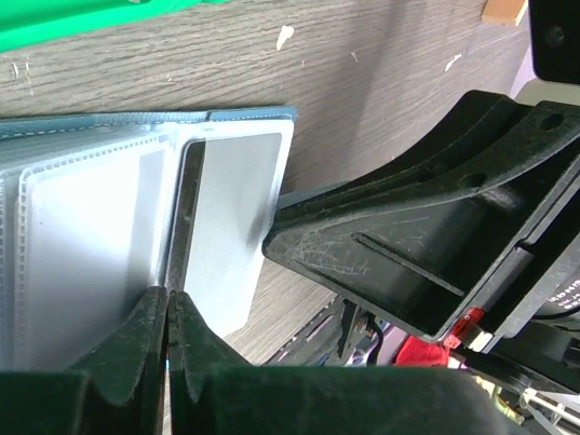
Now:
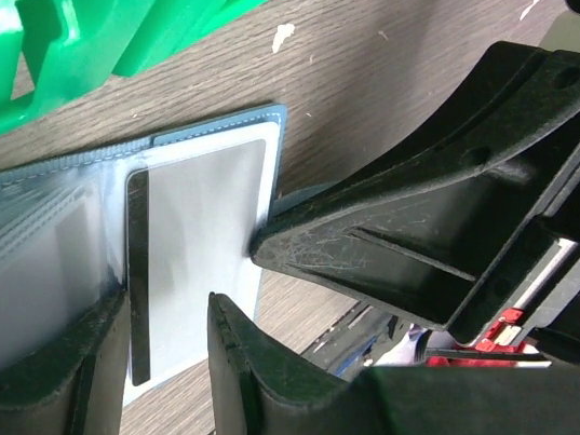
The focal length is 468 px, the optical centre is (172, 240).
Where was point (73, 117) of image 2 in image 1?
[122, 67]
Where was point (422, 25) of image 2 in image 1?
[381, 55]
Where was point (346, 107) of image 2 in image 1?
[323, 115]
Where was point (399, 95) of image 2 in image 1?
[361, 115]
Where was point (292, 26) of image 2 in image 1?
[292, 29]
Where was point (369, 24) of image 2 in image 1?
[346, 43]
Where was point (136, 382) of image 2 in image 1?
hidden
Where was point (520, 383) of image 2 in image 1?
on the gripper
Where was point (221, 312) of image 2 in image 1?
on the gripper
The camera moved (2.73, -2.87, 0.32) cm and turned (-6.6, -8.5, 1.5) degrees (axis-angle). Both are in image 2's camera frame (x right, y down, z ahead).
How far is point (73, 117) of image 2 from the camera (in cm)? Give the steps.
Same point in image 1: (122, 67)
Lens distortion: small
With the camera's turn undone = (122, 67) rotated by (6.6, 8.5, -1.5) degrees = (185, 4)
Parallax in y = 4 − 117 = -113 px
Pixels from centre = 4 − 240 = -236 px
Depth = (focal length × move down − pixels from centre × move ahead) / parallax = (468 × (-2.87) − (-236) × 0.32) / (-113) = (-1343.16 − (-75.52)) / (-113) = -1267.64 / (-113) = 11.2 cm
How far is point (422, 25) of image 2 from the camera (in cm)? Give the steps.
Same point in image 1: (381, 55)
Lens distortion: small
With the camera's turn undone = (381, 55) rotated by (6.6, 8.5, -1.5) degrees = (480, -38)
Parallax in y = -38 − 25 = -63 px
Pixels from centre = -38 − 240 = -278 px
Depth = (focal length × move down − pixels from centre × move ahead) / parallax = (468 × (-2.87) − (-278) × 0.32) / (-63) = (-1343.16 − (-88.96)) / (-63) = -1254.2 / (-63) = 19.9 cm
